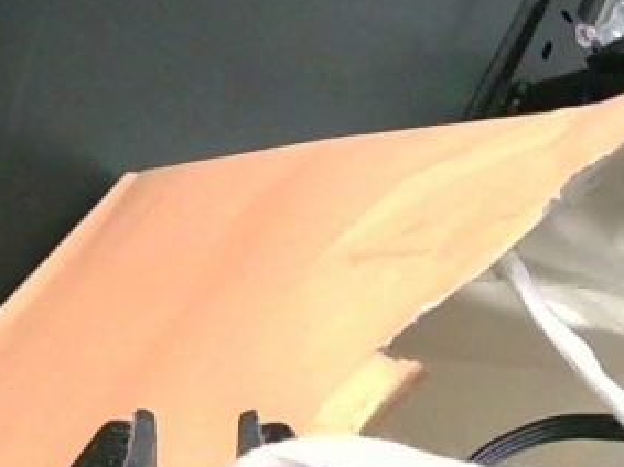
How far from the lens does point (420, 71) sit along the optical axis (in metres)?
0.52

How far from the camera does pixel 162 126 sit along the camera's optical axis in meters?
0.41

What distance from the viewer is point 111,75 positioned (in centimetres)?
39.5

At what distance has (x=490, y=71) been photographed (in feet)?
1.81

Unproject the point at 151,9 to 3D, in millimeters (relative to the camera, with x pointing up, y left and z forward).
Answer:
(109, 78, 411)

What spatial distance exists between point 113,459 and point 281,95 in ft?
1.26

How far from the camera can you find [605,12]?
620 millimetres

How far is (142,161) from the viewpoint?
0.40m

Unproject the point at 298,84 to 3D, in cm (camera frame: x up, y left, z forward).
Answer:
(7.9, 0.8, 46.1)

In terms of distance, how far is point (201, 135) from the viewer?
0.42m

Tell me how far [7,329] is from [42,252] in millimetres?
45

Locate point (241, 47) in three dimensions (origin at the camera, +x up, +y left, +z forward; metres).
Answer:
(0.096, 0.037, 0.441)

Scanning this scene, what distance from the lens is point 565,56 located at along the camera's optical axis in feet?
1.90

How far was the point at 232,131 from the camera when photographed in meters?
0.43
